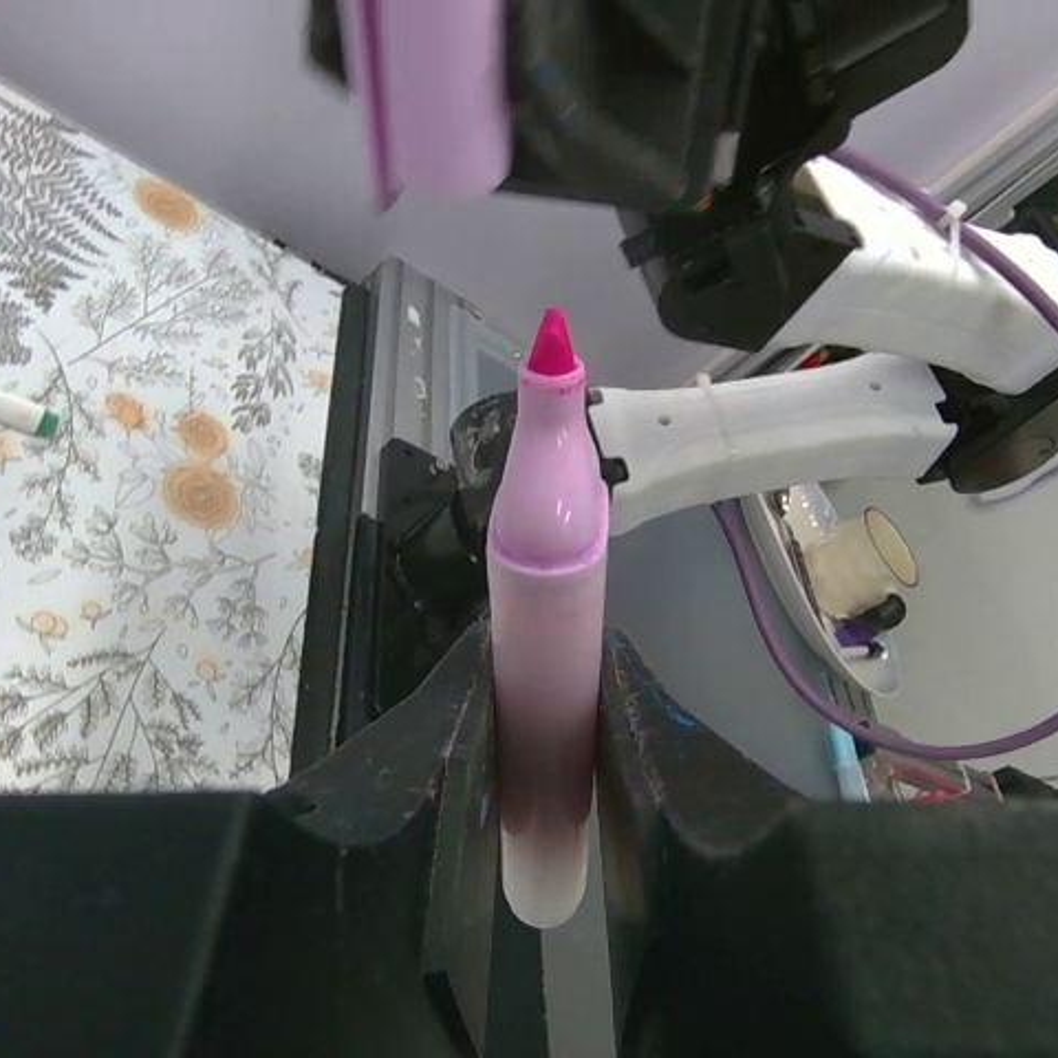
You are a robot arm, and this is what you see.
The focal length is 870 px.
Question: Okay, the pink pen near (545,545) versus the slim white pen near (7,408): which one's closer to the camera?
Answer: pink pen

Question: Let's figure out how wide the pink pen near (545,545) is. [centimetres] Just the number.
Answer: 1.4

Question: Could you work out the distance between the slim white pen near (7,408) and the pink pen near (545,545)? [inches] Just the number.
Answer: 14.6

